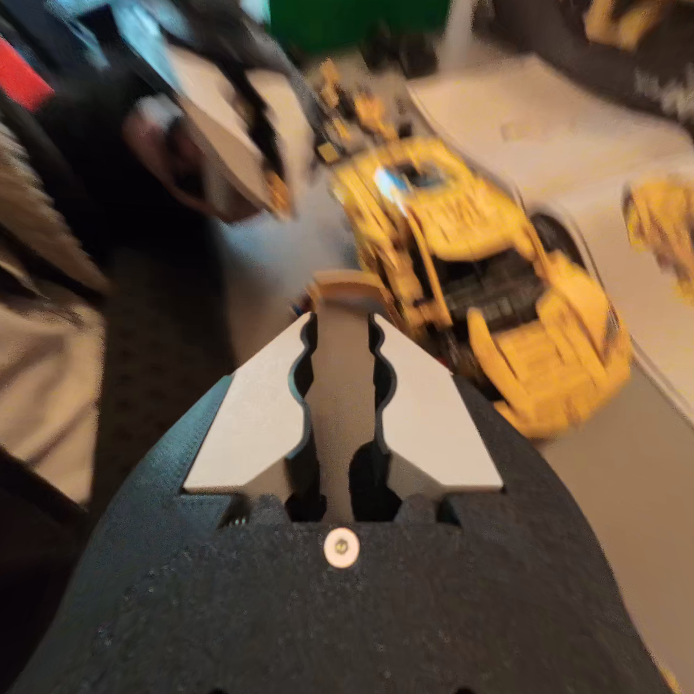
Question: Given 20 cm, is the spot at x=219, y=223 nearer the camera than that?
Answer: No.

Question: Out of the spot at x=660, y=5 and the spot at x=365, y=386, which is closer in?
Answer: spot at x=365, y=386

Question: what is distance of the spot at x=488, y=188 to the camera
Give it in cm.
Answer: 20.9

Question: Give me the range from the camera to the spot at x=619, y=401. Give it in cm.
Answer: 20.2

Question: Camera-to-spot at x=213, y=192 range, in cm?
Answer: 17.0

Question: If I'm looking through this camera, how far away is the spot at x=406, y=343, in cm?
Answer: 11.0

